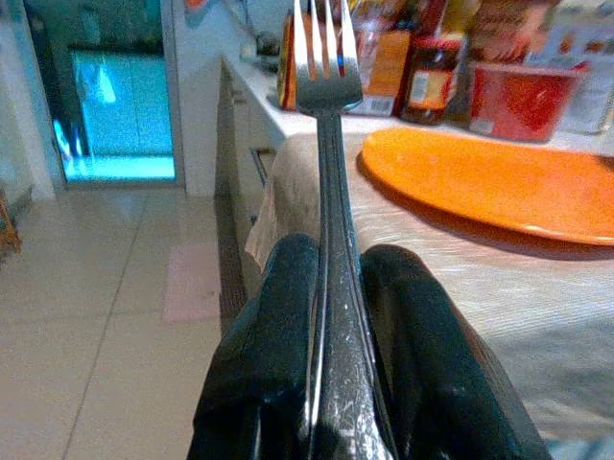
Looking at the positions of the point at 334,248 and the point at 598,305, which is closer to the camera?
the point at 334,248

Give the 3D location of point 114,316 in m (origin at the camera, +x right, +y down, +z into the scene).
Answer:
(-0.598, 0.267, 1.190)

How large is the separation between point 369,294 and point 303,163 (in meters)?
0.28

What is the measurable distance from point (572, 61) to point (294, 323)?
0.64 m

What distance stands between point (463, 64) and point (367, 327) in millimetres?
562

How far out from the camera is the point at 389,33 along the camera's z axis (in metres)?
0.51

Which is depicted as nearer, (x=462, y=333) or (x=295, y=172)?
(x=462, y=333)

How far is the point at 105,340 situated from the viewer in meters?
1.11

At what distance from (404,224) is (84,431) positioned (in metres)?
0.97

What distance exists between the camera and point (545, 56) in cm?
54.4

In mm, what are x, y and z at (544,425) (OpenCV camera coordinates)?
(123, 104, 207)

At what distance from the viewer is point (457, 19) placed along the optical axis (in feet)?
1.80

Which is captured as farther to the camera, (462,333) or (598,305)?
(598,305)

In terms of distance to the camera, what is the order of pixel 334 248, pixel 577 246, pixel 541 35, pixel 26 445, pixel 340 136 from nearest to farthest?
pixel 334 248 < pixel 340 136 < pixel 577 246 < pixel 541 35 < pixel 26 445

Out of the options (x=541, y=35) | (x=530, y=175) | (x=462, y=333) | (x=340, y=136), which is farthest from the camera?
(x=541, y=35)

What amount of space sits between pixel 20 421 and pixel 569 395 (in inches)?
43.42

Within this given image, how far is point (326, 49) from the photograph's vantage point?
0.14m

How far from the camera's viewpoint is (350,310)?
0.08m

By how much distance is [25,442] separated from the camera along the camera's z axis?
2.776 feet

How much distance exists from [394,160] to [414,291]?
268 millimetres

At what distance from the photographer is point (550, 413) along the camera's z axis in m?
0.20

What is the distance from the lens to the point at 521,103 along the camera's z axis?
1.498ft

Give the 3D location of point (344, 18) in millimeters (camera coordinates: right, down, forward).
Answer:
(13, -81, 150)
